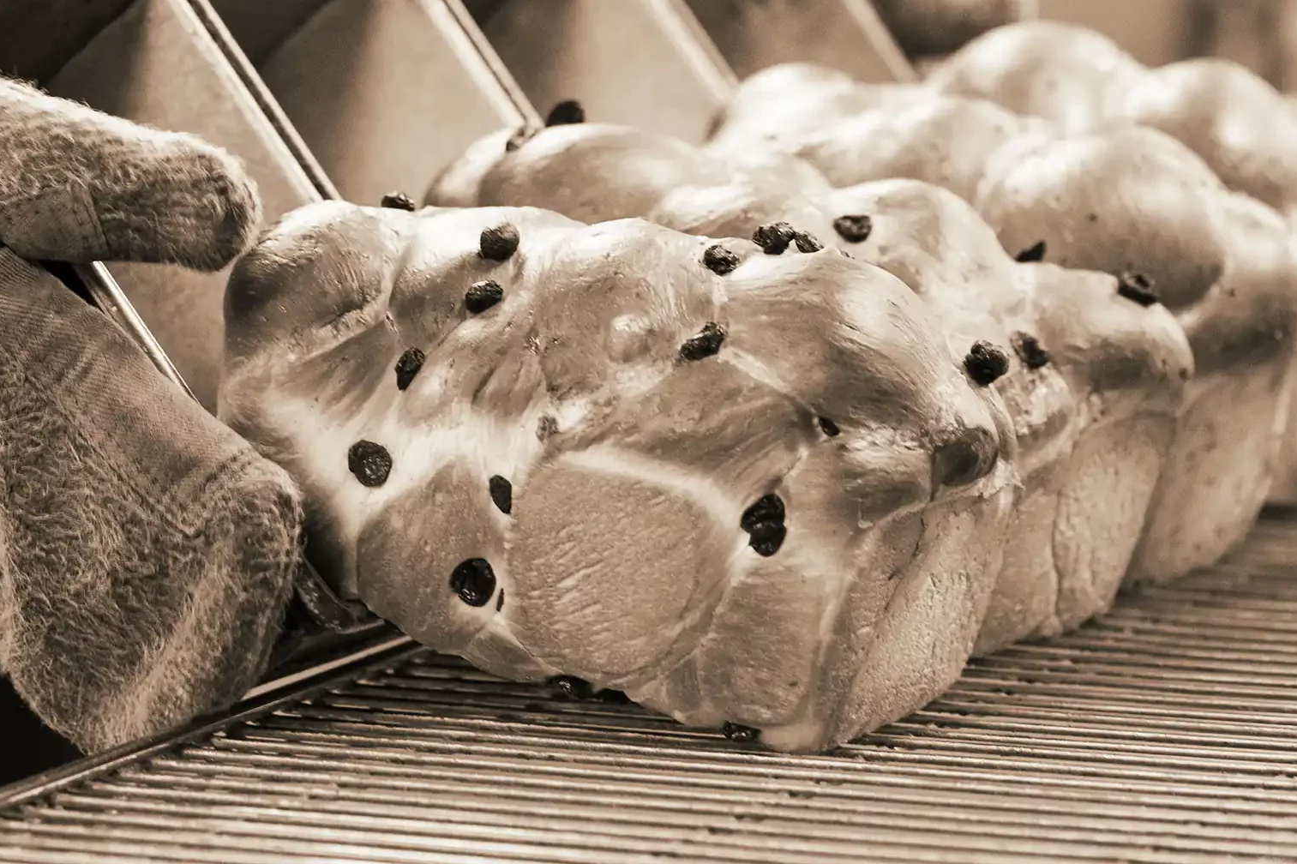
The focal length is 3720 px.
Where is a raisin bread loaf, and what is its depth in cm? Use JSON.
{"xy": [629, 459], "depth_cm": 120.2}
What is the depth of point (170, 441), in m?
1.22
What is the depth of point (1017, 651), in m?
1.32
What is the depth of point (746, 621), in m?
1.20
